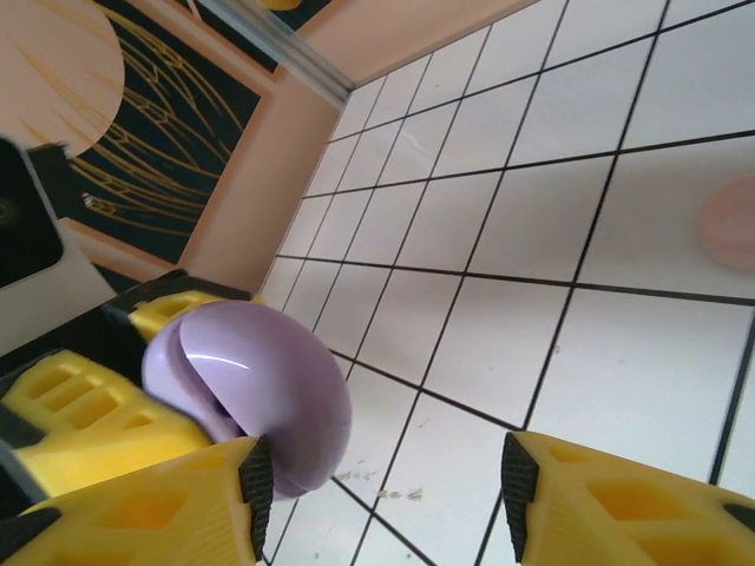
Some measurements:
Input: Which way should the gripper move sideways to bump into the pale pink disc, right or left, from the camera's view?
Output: right
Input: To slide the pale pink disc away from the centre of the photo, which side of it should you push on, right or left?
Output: left
